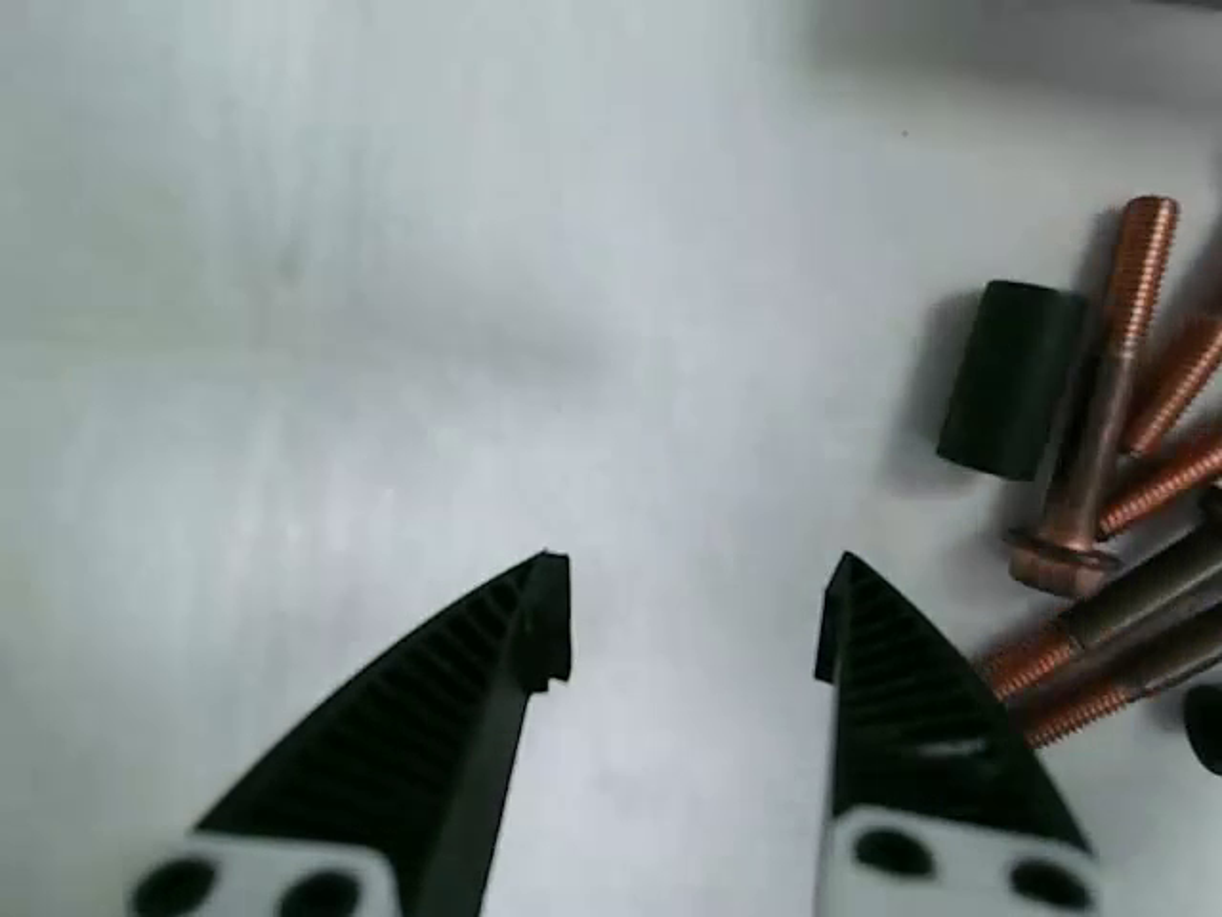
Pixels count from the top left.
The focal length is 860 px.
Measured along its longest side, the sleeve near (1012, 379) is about 0.03 metres.
